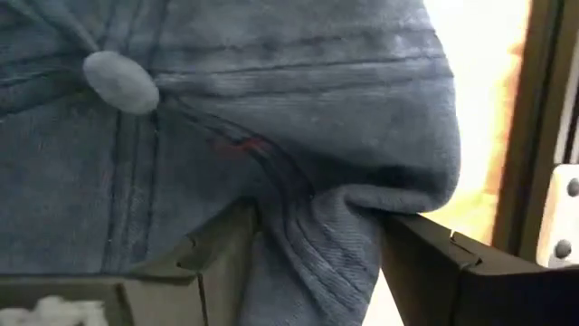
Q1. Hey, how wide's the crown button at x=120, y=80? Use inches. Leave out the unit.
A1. 0.6

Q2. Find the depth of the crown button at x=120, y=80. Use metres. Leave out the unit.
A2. 0.087

